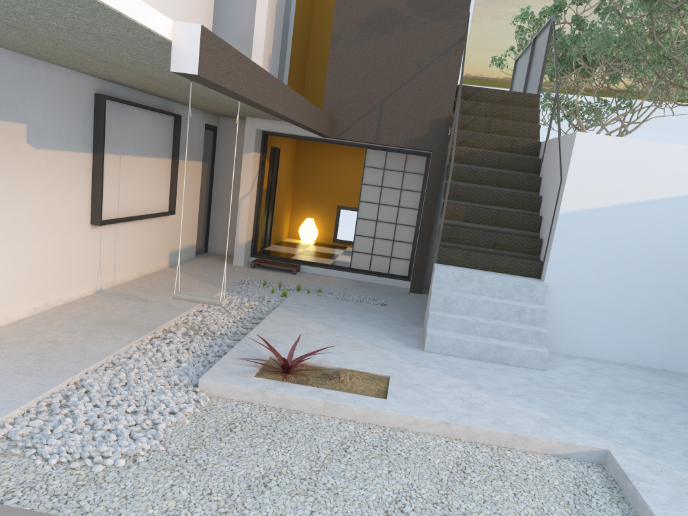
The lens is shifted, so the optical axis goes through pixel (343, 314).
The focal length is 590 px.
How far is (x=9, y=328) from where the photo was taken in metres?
4.93

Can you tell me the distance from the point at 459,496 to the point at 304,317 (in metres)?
3.33

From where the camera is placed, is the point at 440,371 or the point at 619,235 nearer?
the point at 440,371

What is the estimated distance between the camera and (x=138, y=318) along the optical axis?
572 cm

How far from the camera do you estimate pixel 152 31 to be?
2.98 meters

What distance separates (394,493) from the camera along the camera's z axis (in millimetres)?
3304

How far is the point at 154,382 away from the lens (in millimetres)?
4299

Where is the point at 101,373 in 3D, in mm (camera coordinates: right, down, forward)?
(-1767, 436, 4328)

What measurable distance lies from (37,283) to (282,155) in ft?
19.5

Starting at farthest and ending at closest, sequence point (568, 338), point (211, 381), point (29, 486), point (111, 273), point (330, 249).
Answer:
point (330, 249) → point (111, 273) → point (568, 338) → point (211, 381) → point (29, 486)

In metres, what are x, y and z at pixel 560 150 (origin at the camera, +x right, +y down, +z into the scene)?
(2.32, -1.75, 6.36)

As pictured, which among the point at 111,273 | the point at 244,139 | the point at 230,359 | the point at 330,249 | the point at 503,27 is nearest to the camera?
the point at 230,359

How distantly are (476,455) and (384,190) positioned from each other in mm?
5843

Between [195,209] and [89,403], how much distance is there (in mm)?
5629

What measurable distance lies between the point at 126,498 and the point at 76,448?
56 cm

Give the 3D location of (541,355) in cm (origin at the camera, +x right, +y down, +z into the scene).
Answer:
(186, 39, 558)

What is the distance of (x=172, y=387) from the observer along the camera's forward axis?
433 centimetres

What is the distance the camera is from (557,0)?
13.1 metres

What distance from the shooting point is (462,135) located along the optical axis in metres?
7.52

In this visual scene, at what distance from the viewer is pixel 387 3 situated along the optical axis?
7.72 metres

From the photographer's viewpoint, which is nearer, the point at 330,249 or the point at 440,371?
the point at 440,371

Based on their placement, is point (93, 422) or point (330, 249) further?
point (330, 249)

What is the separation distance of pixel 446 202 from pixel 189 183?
4.10 metres
